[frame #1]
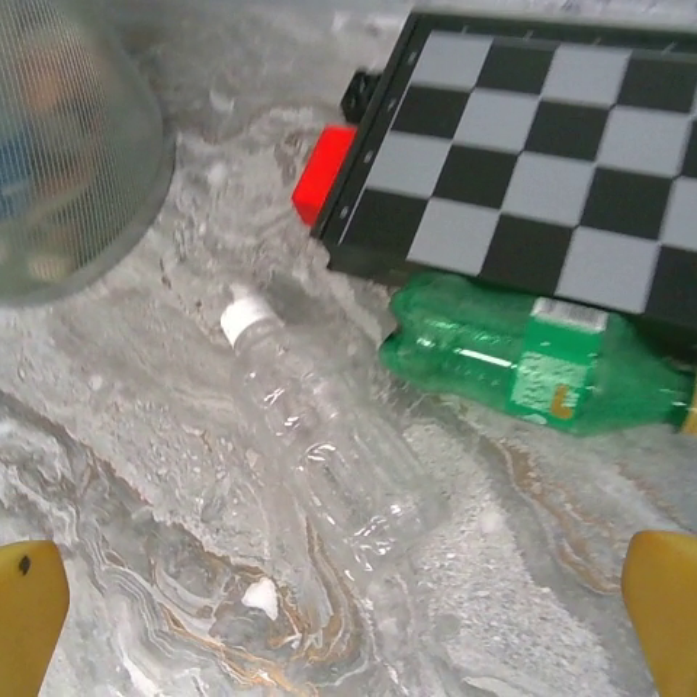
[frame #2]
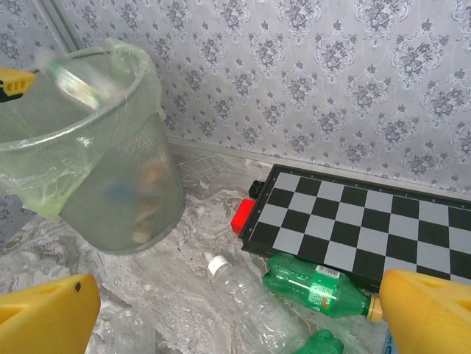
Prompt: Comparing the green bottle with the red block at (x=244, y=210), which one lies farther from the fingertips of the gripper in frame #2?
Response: The red block

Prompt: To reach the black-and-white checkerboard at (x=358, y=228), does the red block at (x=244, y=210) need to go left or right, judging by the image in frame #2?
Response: Right

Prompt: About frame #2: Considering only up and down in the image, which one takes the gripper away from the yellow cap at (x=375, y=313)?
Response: Up

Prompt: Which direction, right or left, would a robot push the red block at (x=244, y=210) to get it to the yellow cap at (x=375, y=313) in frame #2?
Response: Right

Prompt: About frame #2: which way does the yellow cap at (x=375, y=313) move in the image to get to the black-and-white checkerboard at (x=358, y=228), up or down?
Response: Up

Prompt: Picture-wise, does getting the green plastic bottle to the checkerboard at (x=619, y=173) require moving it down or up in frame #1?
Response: Up

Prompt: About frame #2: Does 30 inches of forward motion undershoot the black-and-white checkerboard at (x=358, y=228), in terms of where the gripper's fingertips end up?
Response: No

